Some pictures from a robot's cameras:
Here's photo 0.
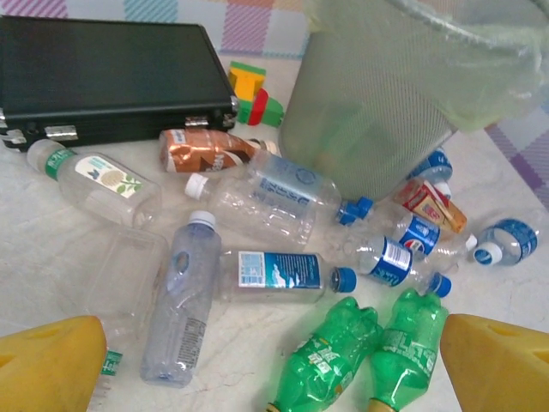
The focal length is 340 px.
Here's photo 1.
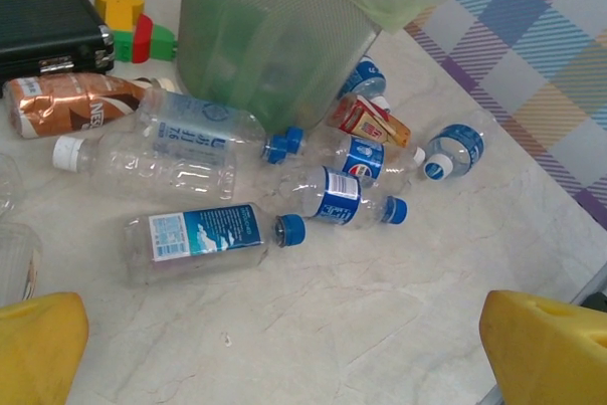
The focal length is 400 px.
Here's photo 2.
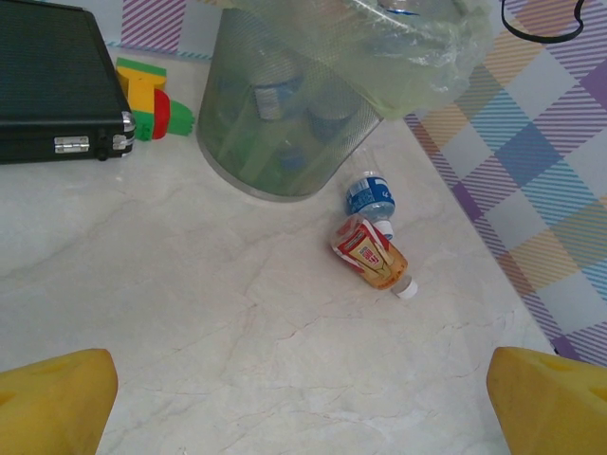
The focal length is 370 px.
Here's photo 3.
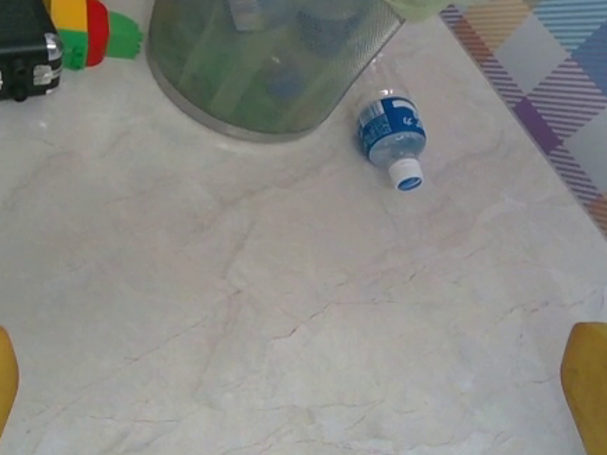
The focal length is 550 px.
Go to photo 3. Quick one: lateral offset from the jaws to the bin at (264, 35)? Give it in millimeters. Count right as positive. -15
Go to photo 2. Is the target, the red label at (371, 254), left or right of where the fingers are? right
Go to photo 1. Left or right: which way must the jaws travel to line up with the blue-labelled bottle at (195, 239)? left
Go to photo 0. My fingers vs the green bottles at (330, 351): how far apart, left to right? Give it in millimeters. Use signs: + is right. +59
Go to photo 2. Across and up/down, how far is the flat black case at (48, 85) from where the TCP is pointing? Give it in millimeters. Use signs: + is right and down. -259, -38
